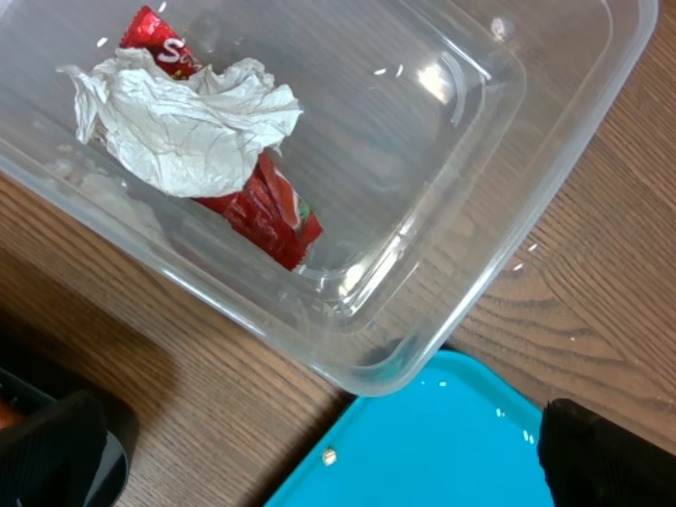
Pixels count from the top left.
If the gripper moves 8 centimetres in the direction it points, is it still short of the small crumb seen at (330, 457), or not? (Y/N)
Y
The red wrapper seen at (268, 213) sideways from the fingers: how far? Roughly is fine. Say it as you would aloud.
Left by three centimetres
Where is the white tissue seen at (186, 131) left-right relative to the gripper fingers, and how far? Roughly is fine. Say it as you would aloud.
Left by six centimetres
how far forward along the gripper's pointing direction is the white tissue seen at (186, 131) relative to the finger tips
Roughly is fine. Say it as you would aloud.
Thirteen centimetres
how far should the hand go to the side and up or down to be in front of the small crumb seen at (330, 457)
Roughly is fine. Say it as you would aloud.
Right by zero centimetres, then down by fifteen centimetres
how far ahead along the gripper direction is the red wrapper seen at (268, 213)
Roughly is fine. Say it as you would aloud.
Fourteen centimetres
